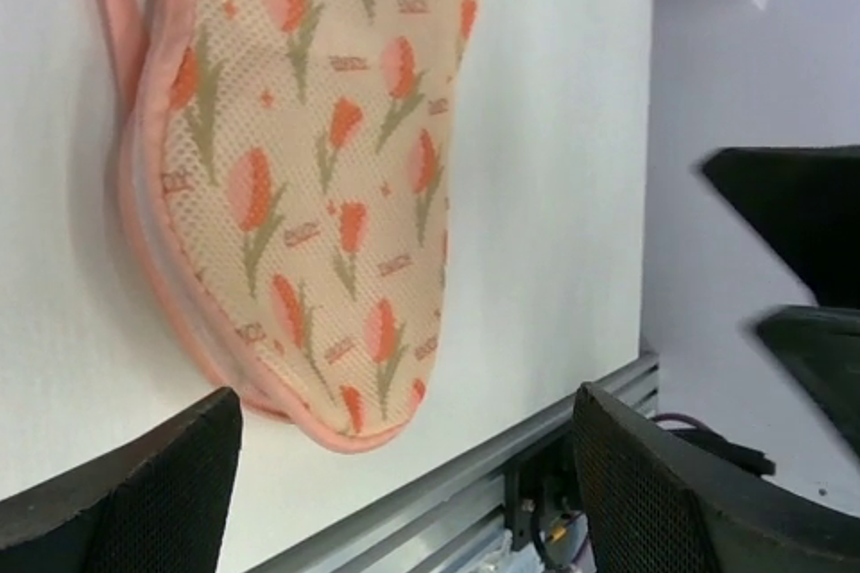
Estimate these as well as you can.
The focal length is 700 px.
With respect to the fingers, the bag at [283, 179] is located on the left.
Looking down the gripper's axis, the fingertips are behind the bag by 12.5 centimetres.
